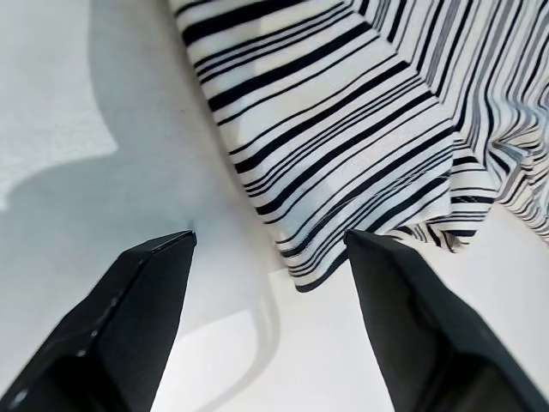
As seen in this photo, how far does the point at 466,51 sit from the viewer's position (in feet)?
0.449

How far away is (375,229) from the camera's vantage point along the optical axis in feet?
0.412

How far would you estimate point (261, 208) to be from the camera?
103mm

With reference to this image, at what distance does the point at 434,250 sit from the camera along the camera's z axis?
0.163 metres

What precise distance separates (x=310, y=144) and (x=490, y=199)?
0.370 feet

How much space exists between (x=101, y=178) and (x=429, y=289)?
0.100 m

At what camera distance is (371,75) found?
0.356 feet

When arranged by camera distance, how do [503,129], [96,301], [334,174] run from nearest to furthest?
[96,301]
[334,174]
[503,129]

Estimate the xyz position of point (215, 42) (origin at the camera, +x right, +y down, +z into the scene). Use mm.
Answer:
(-18, -56, 82)

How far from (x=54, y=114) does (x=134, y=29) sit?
0.115 feet

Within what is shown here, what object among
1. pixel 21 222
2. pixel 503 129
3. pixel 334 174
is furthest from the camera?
pixel 503 129

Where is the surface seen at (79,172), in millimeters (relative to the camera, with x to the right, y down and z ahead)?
(-62, -16, 83)

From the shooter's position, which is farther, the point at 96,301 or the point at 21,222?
the point at 21,222

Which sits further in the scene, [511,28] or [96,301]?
[511,28]

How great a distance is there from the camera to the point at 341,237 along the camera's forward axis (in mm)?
119

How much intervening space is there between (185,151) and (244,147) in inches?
0.83

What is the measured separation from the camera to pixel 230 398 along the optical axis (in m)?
0.128

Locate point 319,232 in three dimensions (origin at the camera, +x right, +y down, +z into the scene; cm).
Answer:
(2.0, 0.5, 11.4)

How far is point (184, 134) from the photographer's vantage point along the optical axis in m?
0.091

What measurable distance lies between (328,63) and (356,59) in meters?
0.014

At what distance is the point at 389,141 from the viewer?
0.391 feet

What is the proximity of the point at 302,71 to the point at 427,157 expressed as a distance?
7.8 cm

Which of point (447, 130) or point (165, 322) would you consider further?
point (447, 130)
